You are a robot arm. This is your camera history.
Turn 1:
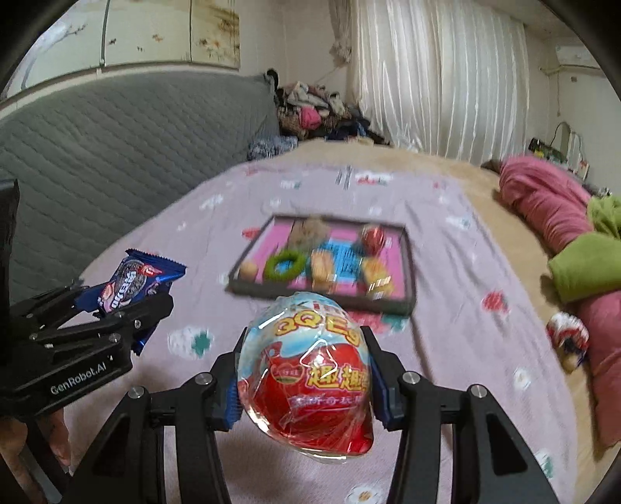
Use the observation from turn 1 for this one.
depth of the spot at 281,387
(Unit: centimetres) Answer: That's 7.0 cm.
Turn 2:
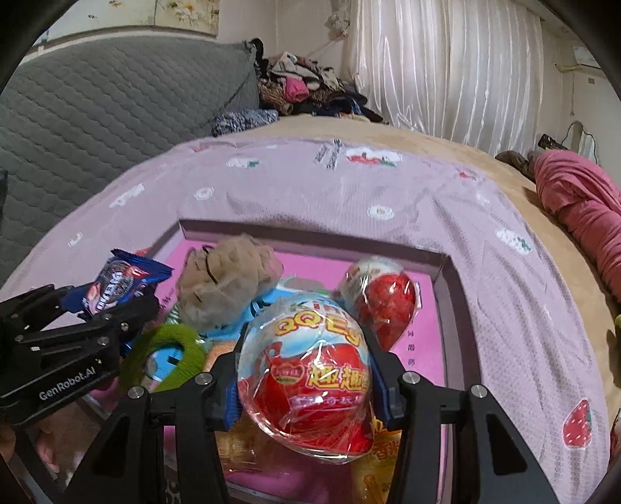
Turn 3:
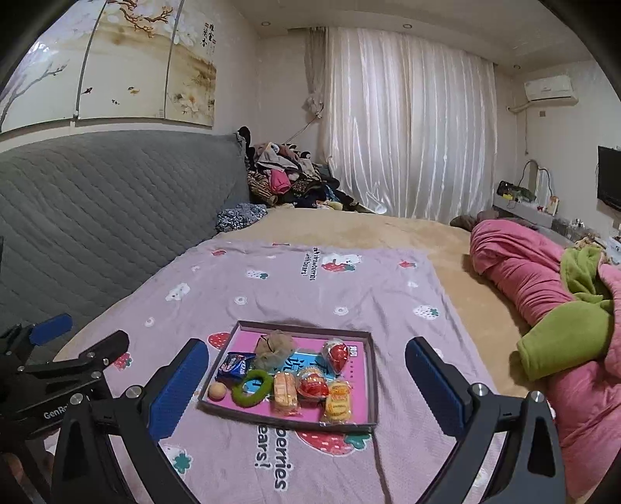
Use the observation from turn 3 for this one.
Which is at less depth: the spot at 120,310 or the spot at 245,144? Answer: The nearer one is the spot at 120,310.
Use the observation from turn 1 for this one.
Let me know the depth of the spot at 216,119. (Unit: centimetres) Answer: 95.4 cm or so.
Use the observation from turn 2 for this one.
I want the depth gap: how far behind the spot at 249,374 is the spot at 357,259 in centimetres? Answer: The spot at 357,259 sits 15.5 cm further back.
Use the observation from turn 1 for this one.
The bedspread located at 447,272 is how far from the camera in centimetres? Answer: About 40.2 cm from the camera.
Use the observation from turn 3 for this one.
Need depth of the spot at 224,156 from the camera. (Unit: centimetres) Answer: That's 139.2 cm.
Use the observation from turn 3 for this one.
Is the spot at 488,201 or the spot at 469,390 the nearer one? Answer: Should be the spot at 469,390.
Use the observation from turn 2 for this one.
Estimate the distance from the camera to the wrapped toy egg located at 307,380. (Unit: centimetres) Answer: 6.9 cm or so.
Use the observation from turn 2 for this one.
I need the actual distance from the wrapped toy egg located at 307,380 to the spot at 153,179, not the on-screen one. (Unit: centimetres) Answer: Looks like 54.5 cm.
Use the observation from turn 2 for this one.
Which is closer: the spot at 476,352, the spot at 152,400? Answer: The spot at 152,400, by the look of it.
